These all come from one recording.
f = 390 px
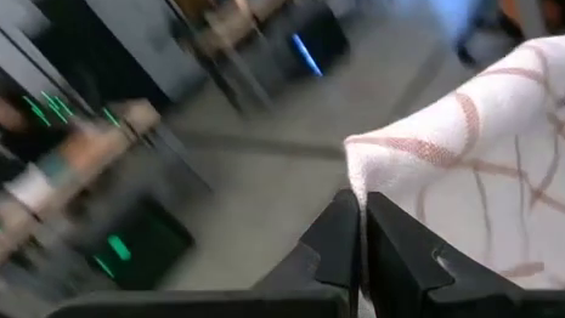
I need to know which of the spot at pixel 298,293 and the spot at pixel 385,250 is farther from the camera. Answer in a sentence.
Of the spot at pixel 298,293 and the spot at pixel 385,250, the one sitting further away is the spot at pixel 385,250.
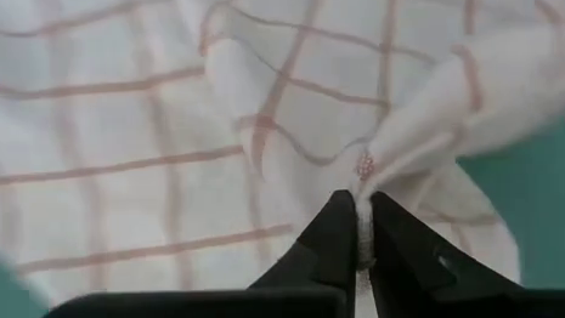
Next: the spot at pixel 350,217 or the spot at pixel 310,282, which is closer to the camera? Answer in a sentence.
Of the spot at pixel 350,217 and the spot at pixel 310,282, nearest the camera position is the spot at pixel 310,282.
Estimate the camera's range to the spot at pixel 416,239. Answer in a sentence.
The spot at pixel 416,239 is at a depth of 7.4 cm.
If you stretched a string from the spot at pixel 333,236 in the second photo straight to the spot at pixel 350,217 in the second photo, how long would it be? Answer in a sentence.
The Euclidean distance from the spot at pixel 333,236 in the second photo to the spot at pixel 350,217 in the second photo measures 1.1 cm.
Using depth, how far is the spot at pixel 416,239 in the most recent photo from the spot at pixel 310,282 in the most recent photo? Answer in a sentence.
A straight line from the spot at pixel 416,239 in the most recent photo to the spot at pixel 310,282 in the most recent photo would be 2.5 cm long.
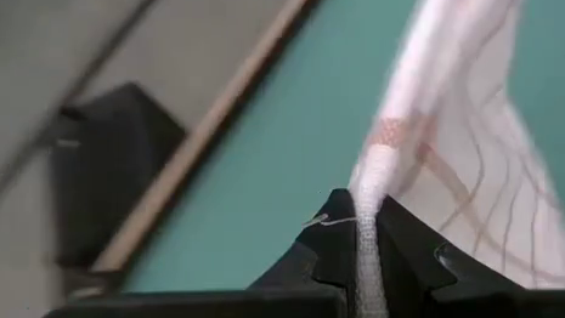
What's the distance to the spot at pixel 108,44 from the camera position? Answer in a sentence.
The camera's distance to the spot at pixel 108,44 comes out to 173.8 cm.
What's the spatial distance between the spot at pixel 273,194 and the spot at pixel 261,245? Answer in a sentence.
distance from the spot at pixel 273,194 to the spot at pixel 261,245 is roughly 5.8 cm
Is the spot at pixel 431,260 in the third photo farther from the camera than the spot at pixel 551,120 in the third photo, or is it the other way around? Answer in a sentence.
Given the spot at pixel 431,260 in the third photo and the spot at pixel 551,120 in the third photo, the farther one from the lens is the spot at pixel 551,120 in the third photo.
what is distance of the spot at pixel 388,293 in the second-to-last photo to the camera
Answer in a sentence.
The distance between the lens and the spot at pixel 388,293 in the second-to-last photo is 7.9 cm.
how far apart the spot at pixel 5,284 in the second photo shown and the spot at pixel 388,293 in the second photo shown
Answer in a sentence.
In the real scene, the spot at pixel 5,284 in the second photo shown and the spot at pixel 388,293 in the second photo shown are separated by 28.6 cm, point to point.
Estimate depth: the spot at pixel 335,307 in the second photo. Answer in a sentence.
The image puts the spot at pixel 335,307 in the second photo at a depth of 3.6 cm.
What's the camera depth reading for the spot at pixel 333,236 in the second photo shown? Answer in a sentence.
The camera sees the spot at pixel 333,236 in the second photo shown at a depth of 7.7 cm.
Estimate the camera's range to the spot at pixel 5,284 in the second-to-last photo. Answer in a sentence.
The spot at pixel 5,284 in the second-to-last photo is at a depth of 27.6 cm.
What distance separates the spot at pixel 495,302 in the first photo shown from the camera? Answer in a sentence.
The distance between the lens and the spot at pixel 495,302 in the first photo shown is 3.8 cm.
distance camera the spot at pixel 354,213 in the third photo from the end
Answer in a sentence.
Looking through the camera, the spot at pixel 354,213 in the third photo from the end is about 9.0 cm away.
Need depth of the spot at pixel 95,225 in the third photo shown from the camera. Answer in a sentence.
The estimated depth of the spot at pixel 95,225 in the third photo shown from the camera is 77.2 cm.
